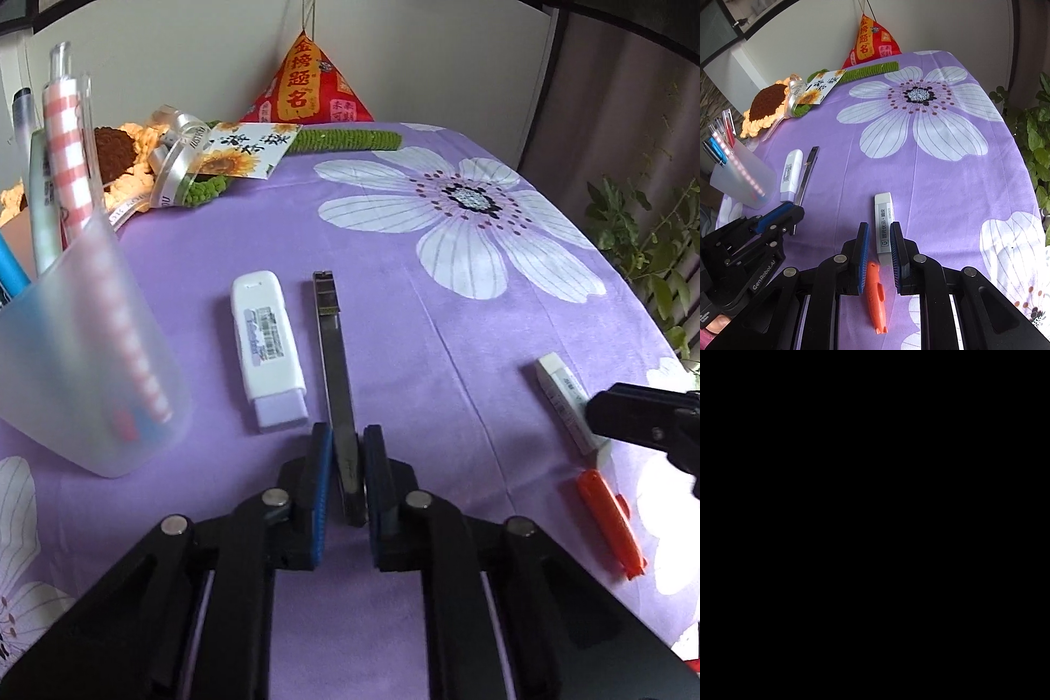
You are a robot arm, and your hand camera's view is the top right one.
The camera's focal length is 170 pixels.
Query: Depth reading at the orange cutter located at (877,296)?
Result: 10.7 centimeters
Query: Depth reading at the white eraser located at (884,226)?
Result: 13.4 centimeters
Query: Depth reading at pixel (921,243)?
Result: 12.7 centimeters
Query: Depth reading at pixel (796,139)?
Result: 26.9 centimeters
Query: Depth reading at pixel (809,152)?
Result: 23.4 centimeters
Query: Depth reading at pixel (960,131)?
Result: 17.1 centimeters
Query: Give me the direct distance from the orange cutter located at (877,296) to the white eraser located at (884,226).
Result: 6.1 centimeters
